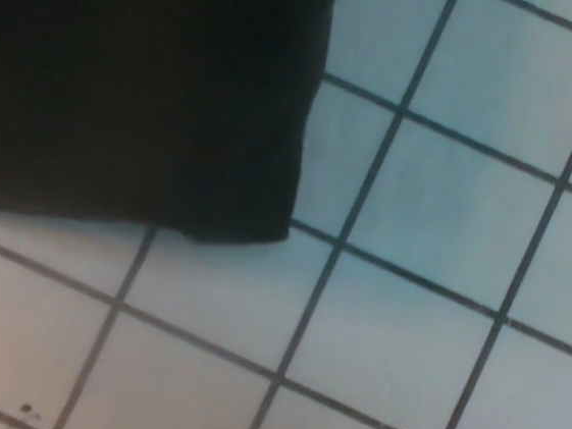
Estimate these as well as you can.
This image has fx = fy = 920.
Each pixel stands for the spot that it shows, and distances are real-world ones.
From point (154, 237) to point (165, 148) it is 3.2 cm.
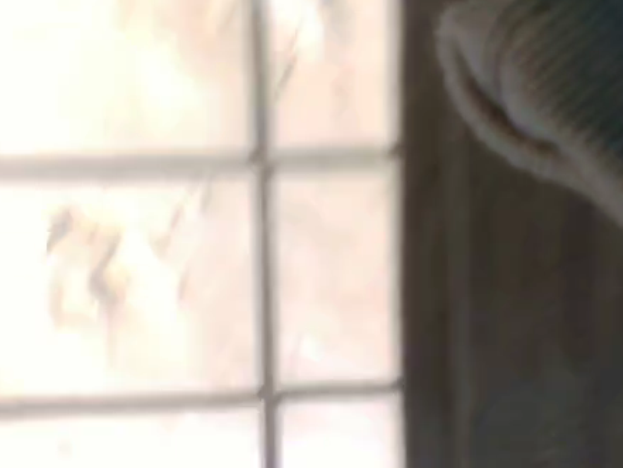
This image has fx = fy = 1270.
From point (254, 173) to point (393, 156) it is 2.0 cm.
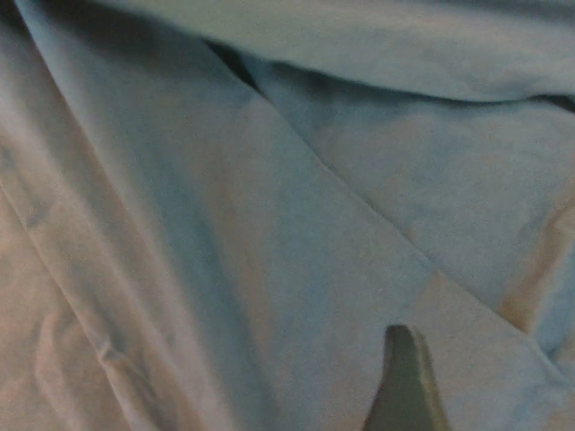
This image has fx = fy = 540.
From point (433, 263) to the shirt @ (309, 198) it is 7.6 cm.
